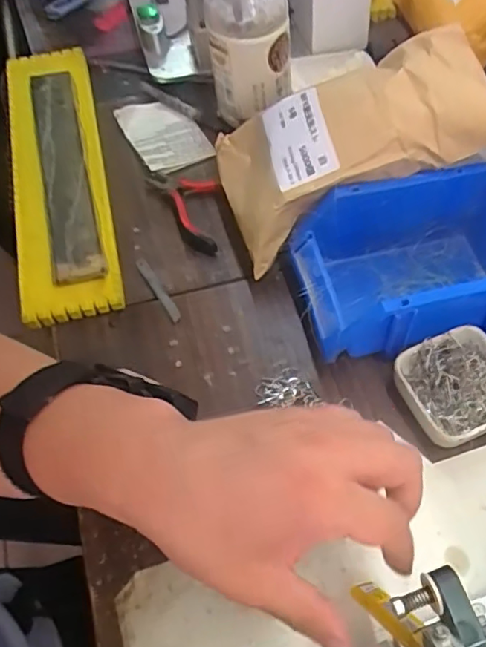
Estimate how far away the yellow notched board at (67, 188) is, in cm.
52.9
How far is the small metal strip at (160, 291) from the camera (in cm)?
48.6
